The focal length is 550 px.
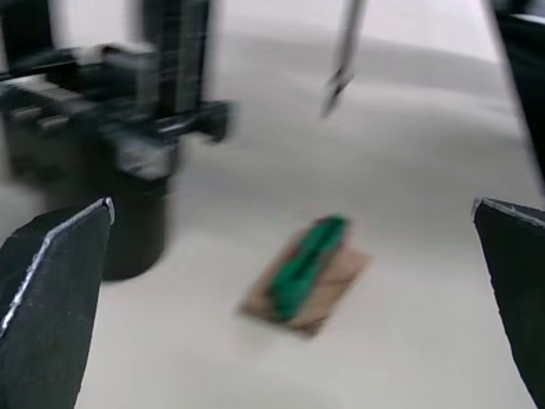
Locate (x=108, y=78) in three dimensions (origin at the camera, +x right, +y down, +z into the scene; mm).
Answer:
(-55, -43, 178)

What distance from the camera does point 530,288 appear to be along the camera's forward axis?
0.278ft

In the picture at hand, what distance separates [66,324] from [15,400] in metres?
0.017

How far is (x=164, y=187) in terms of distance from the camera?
179 millimetres

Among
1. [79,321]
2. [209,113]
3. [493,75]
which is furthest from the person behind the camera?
[493,75]

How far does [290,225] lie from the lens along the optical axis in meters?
0.232

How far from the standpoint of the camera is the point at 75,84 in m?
0.182

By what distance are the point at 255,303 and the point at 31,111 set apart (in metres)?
0.099

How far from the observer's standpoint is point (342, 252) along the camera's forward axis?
0.696ft

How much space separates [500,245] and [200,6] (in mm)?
105

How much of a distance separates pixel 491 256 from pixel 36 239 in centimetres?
7.5

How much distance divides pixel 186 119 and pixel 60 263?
0.095m

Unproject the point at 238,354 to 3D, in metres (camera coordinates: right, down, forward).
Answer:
(-0.011, 0.048, 0.177)

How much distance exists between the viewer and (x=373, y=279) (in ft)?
0.695

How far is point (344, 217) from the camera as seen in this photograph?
0.240 m

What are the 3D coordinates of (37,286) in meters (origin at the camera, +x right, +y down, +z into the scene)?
(-0.030, 0.010, 0.068)

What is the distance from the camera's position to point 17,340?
0.207 ft

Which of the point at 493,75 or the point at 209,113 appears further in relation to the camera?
the point at 493,75

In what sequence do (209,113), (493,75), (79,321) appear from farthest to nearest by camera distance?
1. (493,75)
2. (209,113)
3. (79,321)

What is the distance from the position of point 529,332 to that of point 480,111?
0.289m

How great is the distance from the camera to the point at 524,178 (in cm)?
28.6

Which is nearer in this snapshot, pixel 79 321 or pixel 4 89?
pixel 79 321
